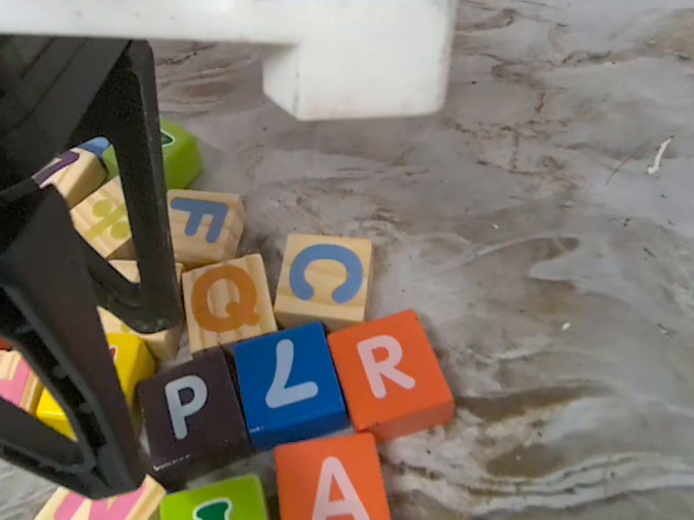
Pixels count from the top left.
distance camera to the surface at 198,33 - 10.2 centimeters
distance camera to the surface at 664,404 - 22.5 centimeters
depth of the surface at 153,518 - 20.2 centimeters
nearest to cam (the surface at 307,164|the surface at 430,343) - the surface at 430,343
camera depth of the surface at 382,191 - 27.2 centimeters
